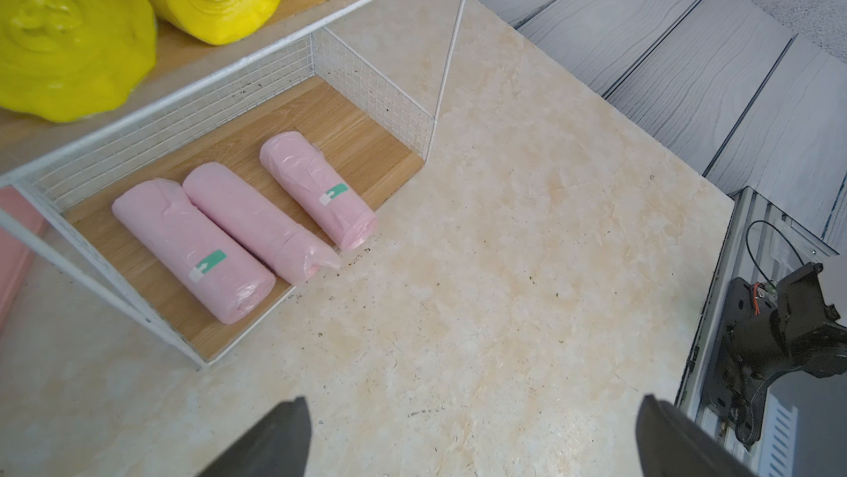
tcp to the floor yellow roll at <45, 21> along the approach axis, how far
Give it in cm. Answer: 5.8 cm
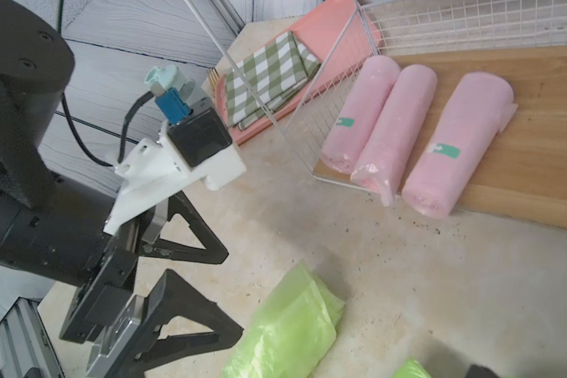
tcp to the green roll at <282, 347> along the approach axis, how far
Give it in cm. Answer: 12.2 cm
